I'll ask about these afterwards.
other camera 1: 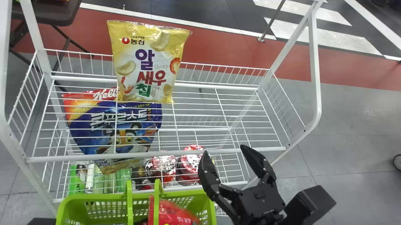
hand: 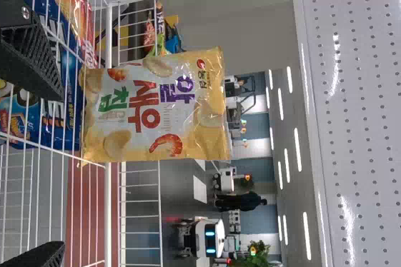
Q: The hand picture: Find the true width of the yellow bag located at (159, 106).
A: 8.6 inches.
